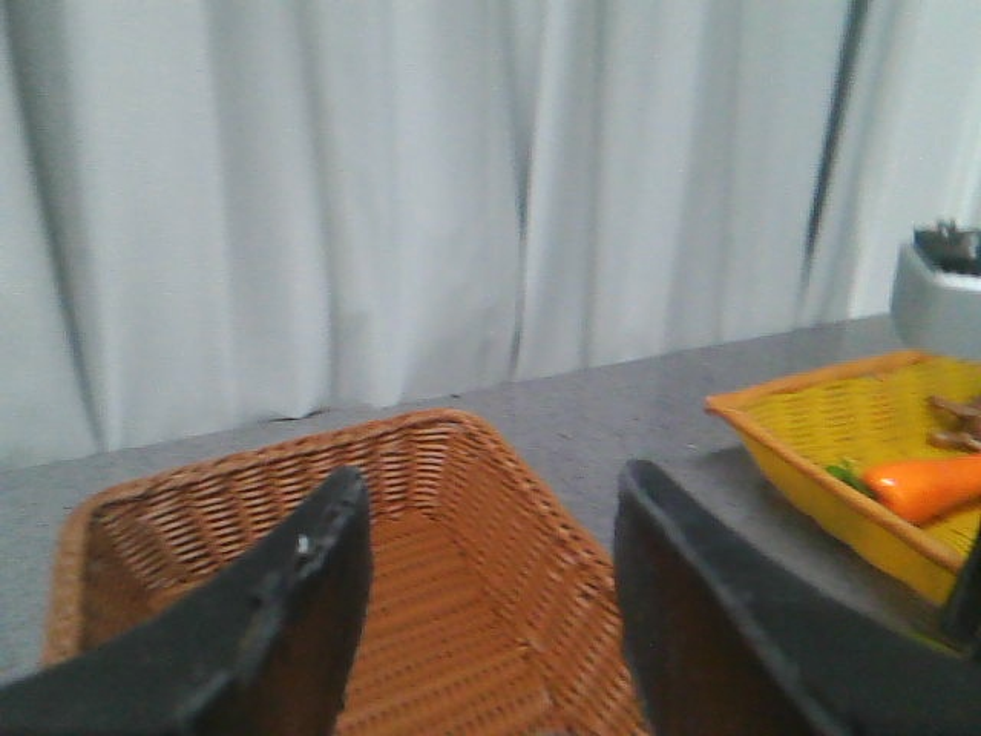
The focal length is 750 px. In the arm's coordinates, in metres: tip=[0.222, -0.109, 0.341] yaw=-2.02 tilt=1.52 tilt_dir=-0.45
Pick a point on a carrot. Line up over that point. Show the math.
Carrot: pixel (917, 489)
Going straight down, the gripper lands: below the image
Gap right in the image ≈ 0.267 m
Gap up in the image ≈ 0.291 m
Image right, in the arm's axes = (cos(yaw), sin(yaw)) = (cos(-2.02), sin(-2.02)) = (-0.434, -0.901)
Image up, in the arm's axes = (-sin(yaw), cos(yaw)) = (0.901, -0.434)
Move = gap right * image right + gap up * image up = 0.267 * (-0.434, -0.901) + 0.291 * (0.901, -0.434) = (0.146, -0.367) m
Target = tip + move = (0.222, -0.109) + (0.146, -0.367) = (0.368, -0.476) m
Length of the move = sqrt(0.146^2 + (-0.367)^2) = 0.395 m
Lined up before the move (within 0.02 m)? 0.395 >= 0.02, so no
